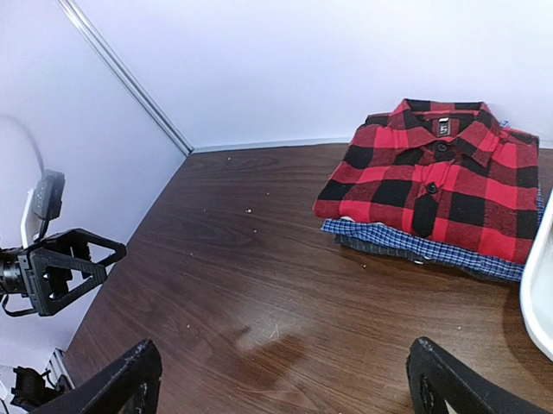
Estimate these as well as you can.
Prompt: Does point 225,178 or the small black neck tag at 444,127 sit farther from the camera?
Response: point 225,178

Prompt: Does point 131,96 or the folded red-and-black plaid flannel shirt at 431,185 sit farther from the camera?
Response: point 131,96

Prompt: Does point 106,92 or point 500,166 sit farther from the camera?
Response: point 106,92

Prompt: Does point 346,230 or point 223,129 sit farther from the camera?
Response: point 223,129

